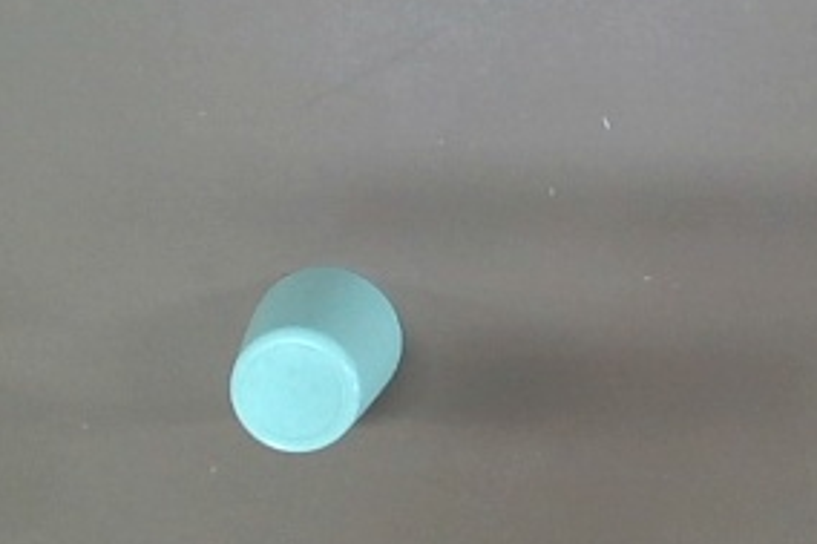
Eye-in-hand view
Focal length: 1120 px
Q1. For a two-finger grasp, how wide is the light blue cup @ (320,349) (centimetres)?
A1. ~6.3 cm

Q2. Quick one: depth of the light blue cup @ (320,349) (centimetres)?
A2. ~47.6 cm

